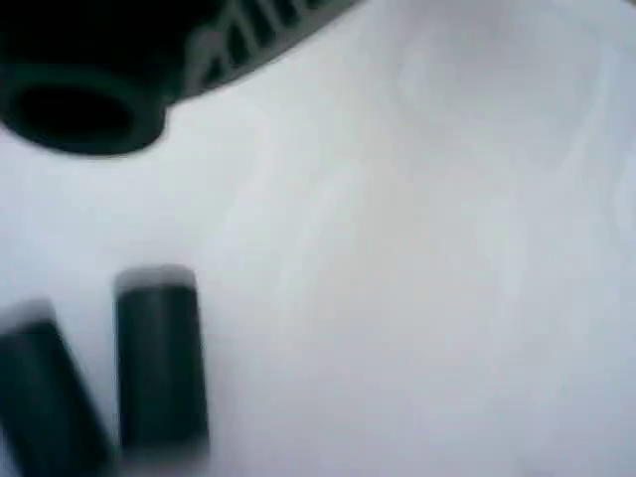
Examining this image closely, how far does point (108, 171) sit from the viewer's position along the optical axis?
9.37 inches

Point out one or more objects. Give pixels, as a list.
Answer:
- black sleeve [75, 109]

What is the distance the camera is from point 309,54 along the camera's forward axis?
225mm

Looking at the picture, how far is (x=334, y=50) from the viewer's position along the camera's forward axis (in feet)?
0.735

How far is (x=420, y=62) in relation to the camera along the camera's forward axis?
22.6 cm

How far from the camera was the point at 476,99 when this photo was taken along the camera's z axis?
0.759 ft
